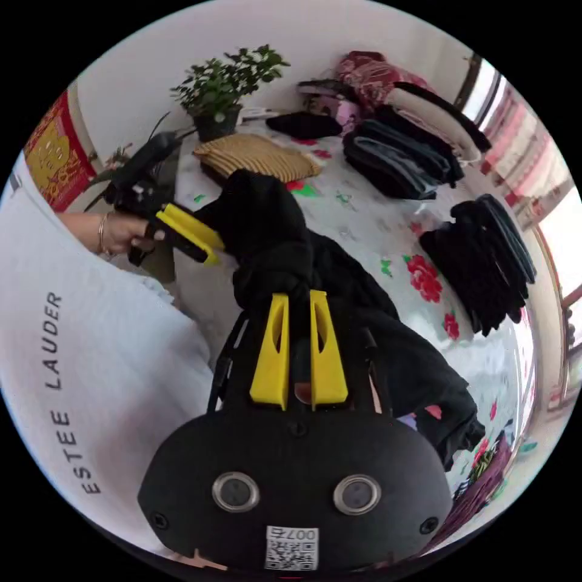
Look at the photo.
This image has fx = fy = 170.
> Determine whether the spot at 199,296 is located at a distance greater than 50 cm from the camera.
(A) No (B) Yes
(A) No
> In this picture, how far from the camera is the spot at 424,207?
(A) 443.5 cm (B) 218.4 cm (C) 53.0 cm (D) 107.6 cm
(C) 53.0 cm
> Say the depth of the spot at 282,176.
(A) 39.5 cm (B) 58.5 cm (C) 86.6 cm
(A) 39.5 cm
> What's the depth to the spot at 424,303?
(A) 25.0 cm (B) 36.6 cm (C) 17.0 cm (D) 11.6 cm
(B) 36.6 cm
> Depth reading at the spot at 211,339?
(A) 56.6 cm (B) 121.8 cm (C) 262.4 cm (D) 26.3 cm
(D) 26.3 cm
